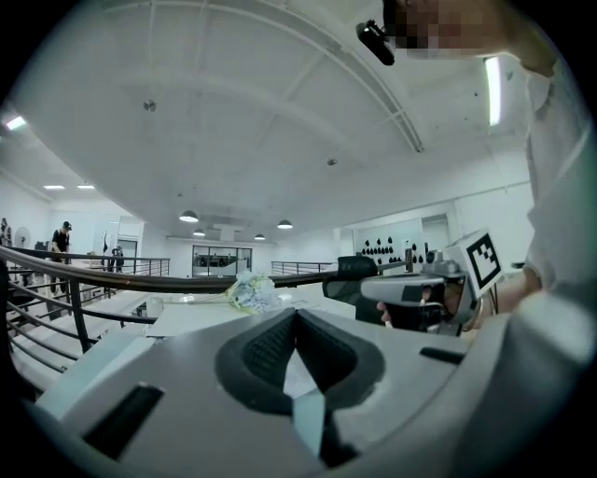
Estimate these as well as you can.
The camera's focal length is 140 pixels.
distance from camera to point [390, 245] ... 4.80 meters
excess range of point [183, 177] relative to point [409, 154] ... 0.62 meters
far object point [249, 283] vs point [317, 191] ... point [317, 191]
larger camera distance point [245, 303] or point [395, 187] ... point [395, 187]
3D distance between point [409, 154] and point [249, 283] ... 4.47 meters
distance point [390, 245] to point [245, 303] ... 5.79 meters
